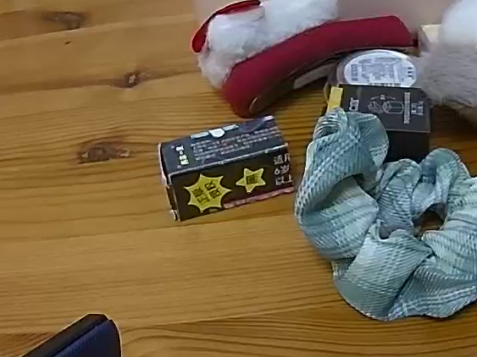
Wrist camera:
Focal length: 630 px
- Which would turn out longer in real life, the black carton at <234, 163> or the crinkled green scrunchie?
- The crinkled green scrunchie
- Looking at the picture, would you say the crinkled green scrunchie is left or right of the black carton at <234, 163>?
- Right
